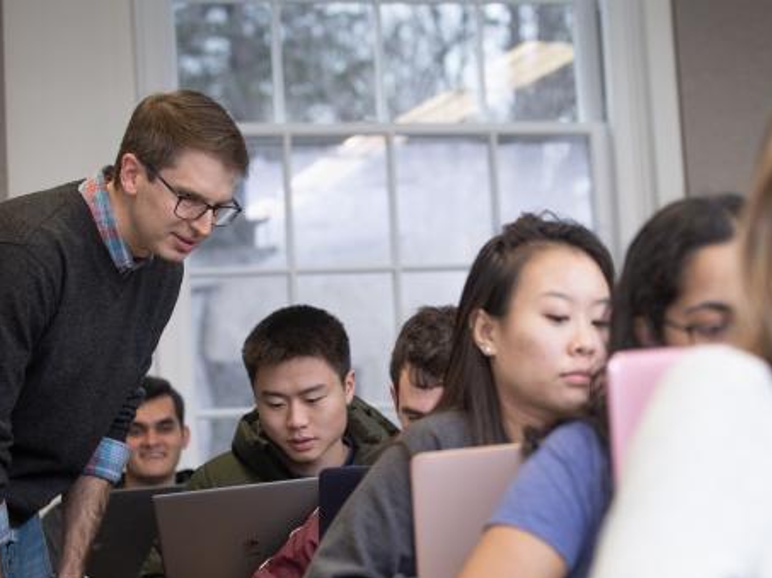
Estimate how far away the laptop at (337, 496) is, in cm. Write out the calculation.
Endpoints: (368, 468), (320, 537)
Real size ~ 14.2 cm
Apparent size = sqrt((368 - 320)**2 + (537 - 468)**2) = 84 px
Focal length ~ 1640 px
Distance = focal length * real size / apparent size = 1640 * 14.2 / 84 = 277.2 cm
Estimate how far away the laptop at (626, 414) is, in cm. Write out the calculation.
Endpoints: (683, 349), (616, 481)
Real size ~ 14.1 cm
Apparent size = sqrt((683 - 616)**2 + (481 - 349)**2) = 148 px
Distance = focal length * real size / apparent size = 1640 * 14.1 / 148 = 156.2 cm
